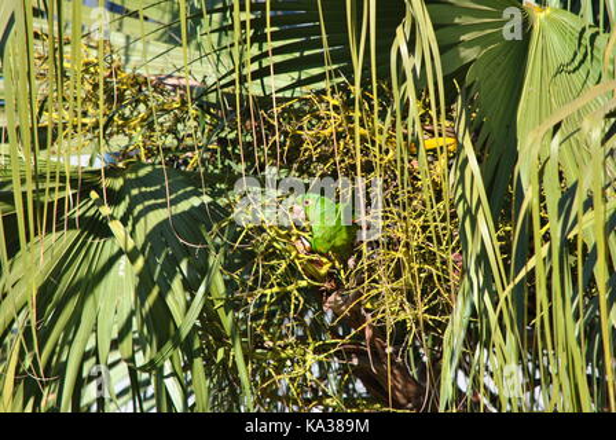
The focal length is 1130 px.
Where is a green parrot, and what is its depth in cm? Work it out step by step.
Location: (327, 226)
Edges: (305, 194), (348, 257)
Apparent span = √((348 - 305)² + (257 - 194)²) = 76 px
Physical span ≈ 19.0 cm
Depth = focal length × physical span / apparent span = 1130 × 19.0 / 76 = 282.5 cm
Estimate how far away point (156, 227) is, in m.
2.888
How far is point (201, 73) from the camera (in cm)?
347.3
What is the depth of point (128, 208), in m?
2.901
